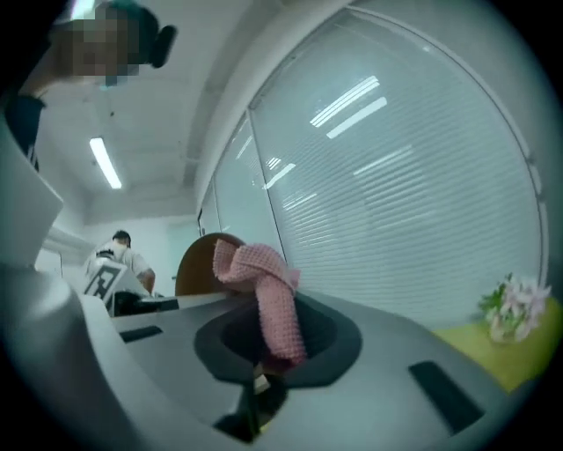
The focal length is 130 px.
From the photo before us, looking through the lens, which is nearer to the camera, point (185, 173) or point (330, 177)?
point (330, 177)

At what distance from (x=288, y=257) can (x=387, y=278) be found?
0.481m

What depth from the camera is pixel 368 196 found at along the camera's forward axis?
15.70 inches

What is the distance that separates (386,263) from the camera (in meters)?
0.366

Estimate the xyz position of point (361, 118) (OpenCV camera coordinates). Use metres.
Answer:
(0.291, -0.377, 0.363)

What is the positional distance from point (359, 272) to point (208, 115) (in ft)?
8.665

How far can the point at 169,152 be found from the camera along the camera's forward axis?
1.928 meters

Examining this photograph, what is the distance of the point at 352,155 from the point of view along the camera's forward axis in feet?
1.372

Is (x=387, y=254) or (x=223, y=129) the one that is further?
(x=223, y=129)

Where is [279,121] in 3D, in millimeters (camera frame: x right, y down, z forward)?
(-13, -596, 676)

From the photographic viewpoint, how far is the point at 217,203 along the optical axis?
1607mm

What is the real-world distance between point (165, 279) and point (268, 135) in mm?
3392

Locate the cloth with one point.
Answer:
[268,299]

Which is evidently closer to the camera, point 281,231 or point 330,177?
point 330,177

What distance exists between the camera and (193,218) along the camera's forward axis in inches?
118.13

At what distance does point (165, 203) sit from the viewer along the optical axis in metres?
2.695

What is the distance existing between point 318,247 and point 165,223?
3.555m

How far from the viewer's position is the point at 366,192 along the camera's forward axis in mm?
402
